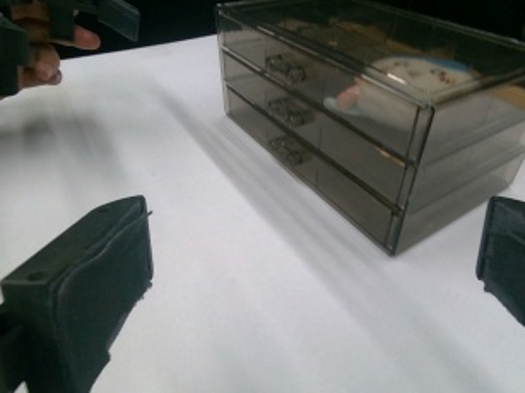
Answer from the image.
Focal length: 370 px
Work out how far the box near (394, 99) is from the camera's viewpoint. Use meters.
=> 0.190 m
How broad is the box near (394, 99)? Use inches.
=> 10.0 in
